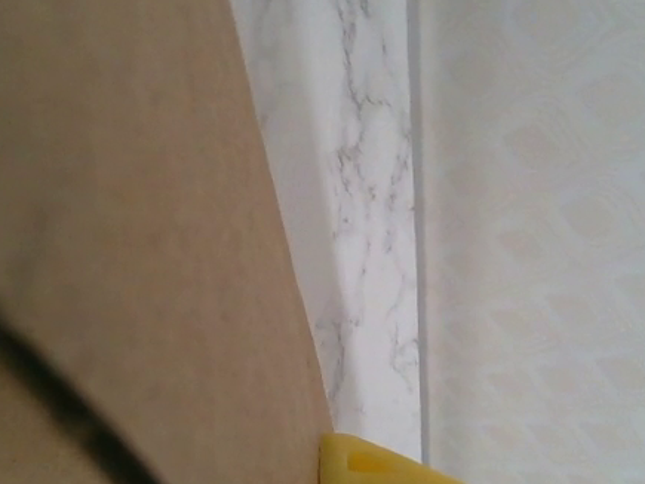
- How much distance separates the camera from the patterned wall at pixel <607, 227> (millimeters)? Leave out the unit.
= 295
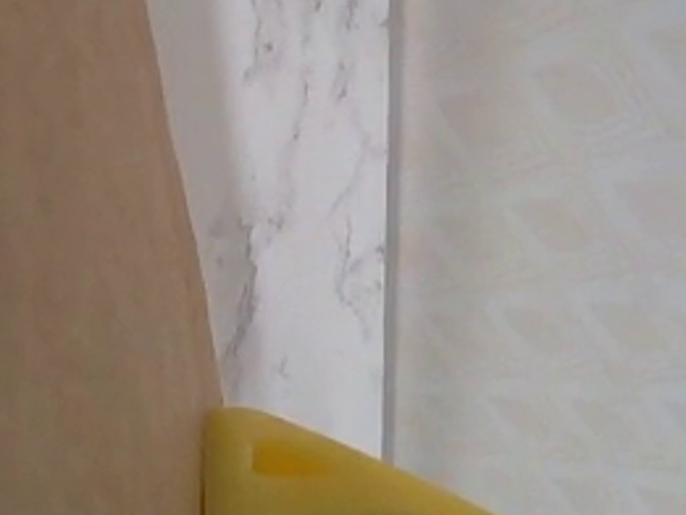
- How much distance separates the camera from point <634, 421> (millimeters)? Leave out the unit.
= 439
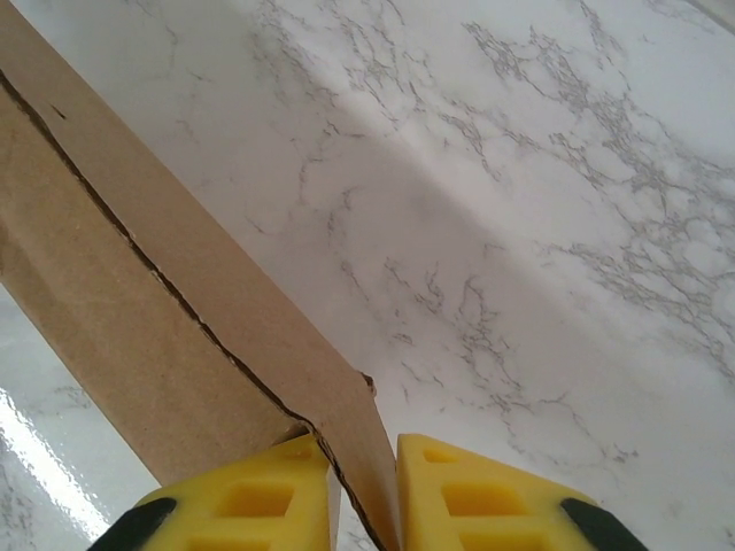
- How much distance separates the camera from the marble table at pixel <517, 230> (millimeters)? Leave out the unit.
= 312
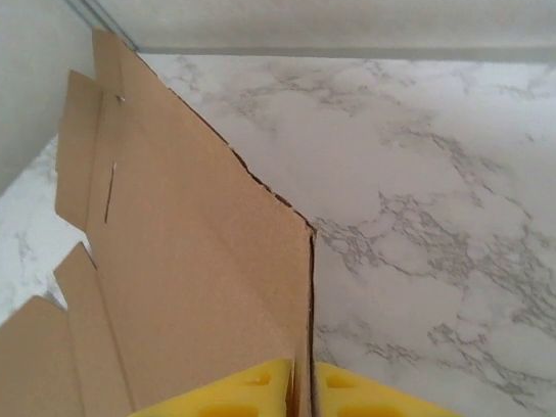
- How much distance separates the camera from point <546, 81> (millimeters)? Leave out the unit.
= 258
